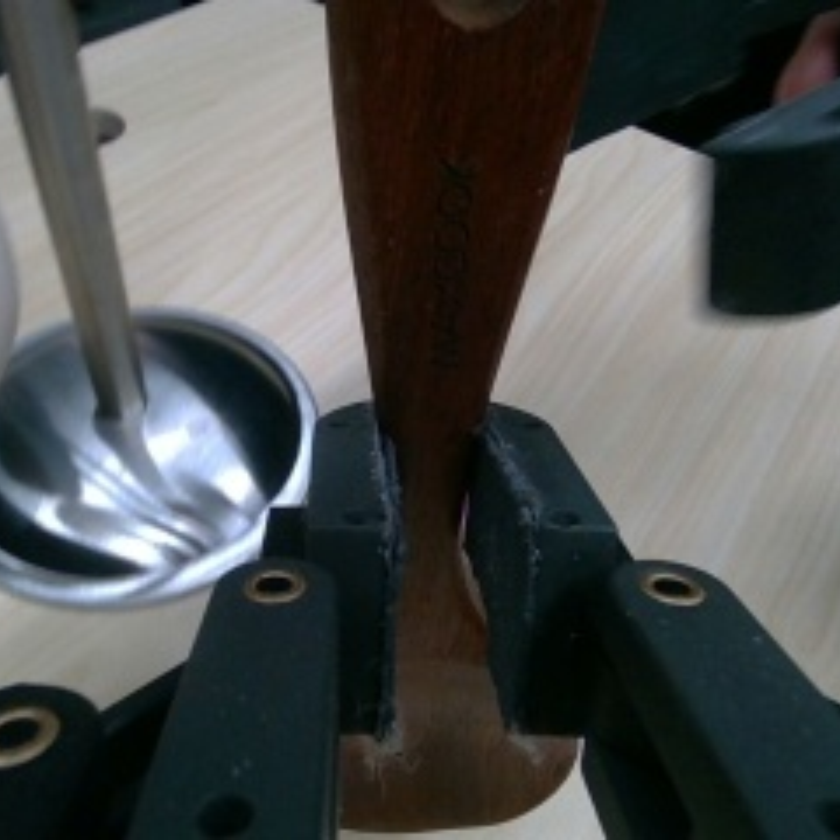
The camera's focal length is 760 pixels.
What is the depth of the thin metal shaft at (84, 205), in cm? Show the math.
Physical span ~ 1.6 cm
Edge pixels: (47, 213), (106, 201)
Span in the image = sqrt((106 - 47)**2 + (213 - 201)**2) = 60 px
Distance = focal length * physical span / span in the image = 760 * 1.6 / 60 = 20.3 cm
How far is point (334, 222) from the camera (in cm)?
41.0
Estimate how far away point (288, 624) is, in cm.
6.6
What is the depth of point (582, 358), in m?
0.355
